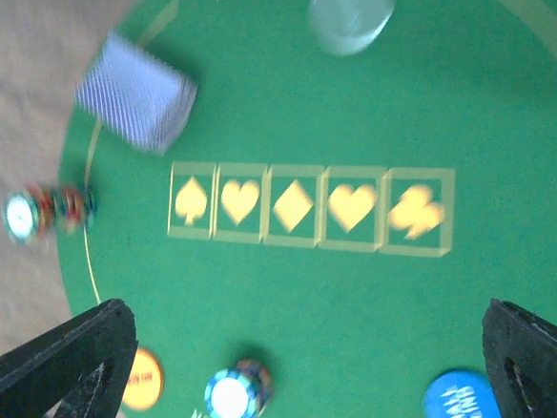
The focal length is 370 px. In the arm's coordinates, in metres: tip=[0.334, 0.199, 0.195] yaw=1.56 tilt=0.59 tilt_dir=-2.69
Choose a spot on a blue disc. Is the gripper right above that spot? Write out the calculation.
Blue disc: at (461, 393)
Where the gripper would land: (381, 257)
Gap right in the picture ~ 0.051 m
Gap up in the picture ~ -0.087 m
Picture right, in the arm's axes = (cos(yaw), sin(yaw)) = (cos(1.56), sin(1.56)) = (0.011, 1.000)
Picture up, in the arm's axes = (-sin(yaw), cos(yaw)) = (-1.000, 0.011)
Move = gap right * picture right + gap up * picture up = 0.051 * (0.011, 1.000) + (-0.087) * (-1.000, 0.011) = (0.088, 0.050) m
Goal = tip + move = (0.334, 0.199) + (0.088, 0.050) = (0.422, 0.249) m
Distance to move = sqrt(0.088**2 + 0.050**2) = 0.101 m
Lined up (within 0.02 m)? 0.101 >= 0.02, so no
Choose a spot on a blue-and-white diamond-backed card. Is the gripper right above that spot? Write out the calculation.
Blue-and-white diamond-backed card: at (138, 95)
Where the gripper would land: (381, 257)
Gap right in the picture ~ -0.187 m
Gap up in the picture ~ 0.126 m
Picture right, in the arm's axes = (cos(yaw), sin(yaw)) = (cos(1.56), sin(1.56)) = (0.011, 1.000)
Picture up, in the arm's axes = (-sin(yaw), cos(yaw)) = (-1.000, 0.011)
Move = gap right * picture right + gap up * picture up = -0.187 * (0.011, 1.000) + 0.126 * (-1.000, 0.011) = (-0.128, -0.186) m
Goal = tip + move = (0.334, 0.199) + (-0.128, -0.186) = (0.206, 0.013) m
Distance to move = sqrt((-0.128)**2 + (-0.186)**2) = 0.226 m
Lined up (within 0.02 m)? 0.226 >= 0.02, so no
